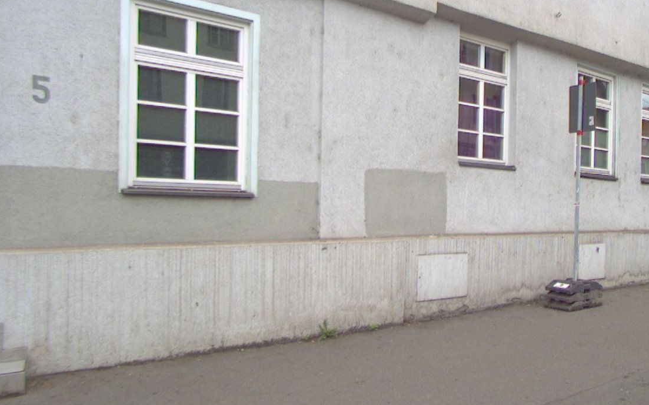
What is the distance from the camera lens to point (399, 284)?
6.45m

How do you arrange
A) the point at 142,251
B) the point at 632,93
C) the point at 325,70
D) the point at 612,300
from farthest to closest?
the point at 632,93 → the point at 612,300 → the point at 325,70 → the point at 142,251

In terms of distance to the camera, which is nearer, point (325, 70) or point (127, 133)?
point (127, 133)

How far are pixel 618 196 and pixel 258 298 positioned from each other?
6487 millimetres

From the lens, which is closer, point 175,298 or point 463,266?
point 175,298

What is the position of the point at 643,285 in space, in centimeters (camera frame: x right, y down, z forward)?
(524, 133, 897)

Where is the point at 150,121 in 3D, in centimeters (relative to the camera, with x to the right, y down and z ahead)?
(-149, -68, 539)

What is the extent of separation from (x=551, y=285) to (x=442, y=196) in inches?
78.9

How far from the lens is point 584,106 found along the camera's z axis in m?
7.42

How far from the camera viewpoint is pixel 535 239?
7758 millimetres

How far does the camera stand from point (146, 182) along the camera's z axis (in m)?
5.35

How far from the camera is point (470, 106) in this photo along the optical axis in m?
7.75

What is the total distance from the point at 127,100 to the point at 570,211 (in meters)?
6.23

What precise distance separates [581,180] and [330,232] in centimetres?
453

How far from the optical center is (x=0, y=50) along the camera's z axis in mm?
4760

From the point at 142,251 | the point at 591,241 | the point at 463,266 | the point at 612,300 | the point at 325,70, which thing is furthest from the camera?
the point at 591,241

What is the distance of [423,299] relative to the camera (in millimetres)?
6650

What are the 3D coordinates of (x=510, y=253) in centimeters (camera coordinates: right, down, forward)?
(247, 66, 751)

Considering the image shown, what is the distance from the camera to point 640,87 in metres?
9.39

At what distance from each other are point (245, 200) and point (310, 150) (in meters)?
0.88

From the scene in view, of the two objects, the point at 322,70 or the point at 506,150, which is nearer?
the point at 322,70

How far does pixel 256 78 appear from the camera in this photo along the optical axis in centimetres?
581

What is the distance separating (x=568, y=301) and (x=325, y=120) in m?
3.97
